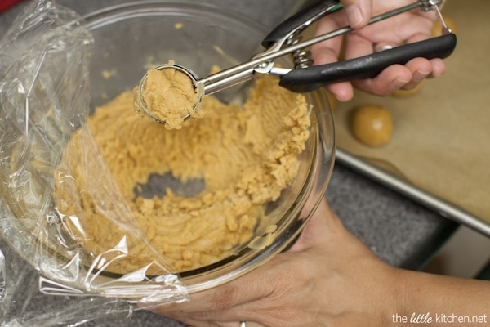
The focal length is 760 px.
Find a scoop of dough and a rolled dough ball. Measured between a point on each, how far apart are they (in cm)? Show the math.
Scoop of dough: at (167, 96), depth ≈ 40.9 cm
Rolled dough ball: at (371, 125), depth ≈ 50.6 cm
Offset across the image ≈ 12.7 cm
Depth offset = 50.6 − 40.9 = 9.7 cm
Total distance = √(offset across the image² + depth offset²) = √(12.7² + 9.7²) = 16.0 cm
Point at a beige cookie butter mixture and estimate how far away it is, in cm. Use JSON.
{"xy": [186, 154], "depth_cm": 49.4}
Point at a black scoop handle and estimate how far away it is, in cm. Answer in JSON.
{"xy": [366, 64], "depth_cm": 41.8}
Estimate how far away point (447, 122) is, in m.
0.53
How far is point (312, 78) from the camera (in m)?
0.41
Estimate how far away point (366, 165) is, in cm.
49.2
